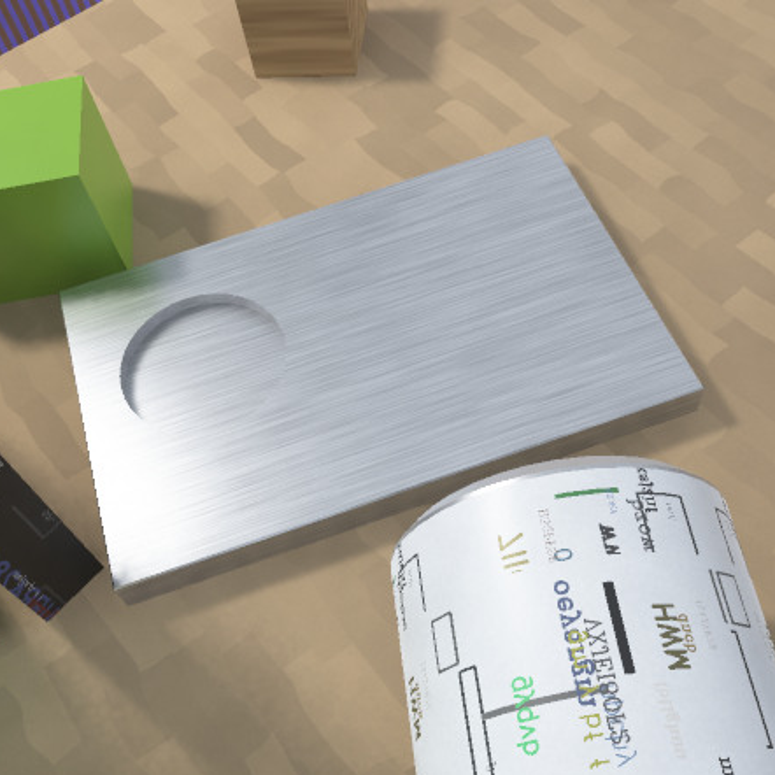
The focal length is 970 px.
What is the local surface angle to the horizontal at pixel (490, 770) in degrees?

37

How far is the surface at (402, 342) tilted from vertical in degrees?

90

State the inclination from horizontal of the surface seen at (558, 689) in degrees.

16

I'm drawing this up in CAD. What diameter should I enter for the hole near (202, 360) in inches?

2

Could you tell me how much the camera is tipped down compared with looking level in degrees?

57

